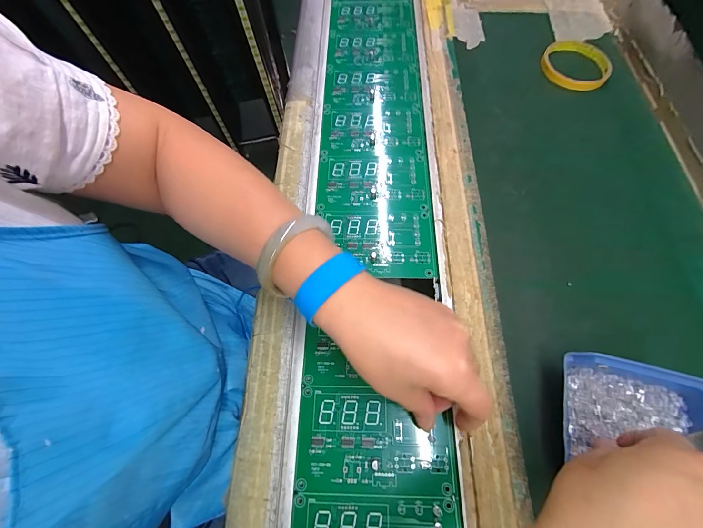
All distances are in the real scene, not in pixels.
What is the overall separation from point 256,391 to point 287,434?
4.2 centimetres

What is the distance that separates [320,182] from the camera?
357mm

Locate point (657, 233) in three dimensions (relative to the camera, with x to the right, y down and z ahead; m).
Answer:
(0.304, -0.031, 0.313)

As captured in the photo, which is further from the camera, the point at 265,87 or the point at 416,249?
the point at 265,87

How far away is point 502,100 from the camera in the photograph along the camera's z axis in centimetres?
39.1

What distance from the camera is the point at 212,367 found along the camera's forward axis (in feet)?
0.90

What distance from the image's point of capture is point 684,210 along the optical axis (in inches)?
12.85

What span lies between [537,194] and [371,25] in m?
0.36

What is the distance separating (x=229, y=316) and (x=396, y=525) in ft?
0.94

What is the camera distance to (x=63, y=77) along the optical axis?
0.19m

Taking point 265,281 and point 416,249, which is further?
point 416,249

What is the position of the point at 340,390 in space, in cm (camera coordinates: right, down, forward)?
(-1.0, 10.8, 26.8)

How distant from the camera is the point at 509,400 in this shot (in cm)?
25.1

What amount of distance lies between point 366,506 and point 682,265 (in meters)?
0.36

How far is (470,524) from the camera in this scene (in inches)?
8.85

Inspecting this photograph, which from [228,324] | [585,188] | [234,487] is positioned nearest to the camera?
[234,487]

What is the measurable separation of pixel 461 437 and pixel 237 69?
114.8cm

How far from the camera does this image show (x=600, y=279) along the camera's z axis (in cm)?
29.7

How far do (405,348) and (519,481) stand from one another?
145 mm

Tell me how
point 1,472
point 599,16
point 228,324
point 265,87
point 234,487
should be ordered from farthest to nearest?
point 265,87 → point 599,16 → point 228,324 → point 234,487 → point 1,472

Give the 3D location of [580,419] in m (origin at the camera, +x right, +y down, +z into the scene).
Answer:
(0.168, 0.114, 0.231)

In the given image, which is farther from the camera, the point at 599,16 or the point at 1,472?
the point at 599,16

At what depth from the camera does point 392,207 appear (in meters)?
0.34
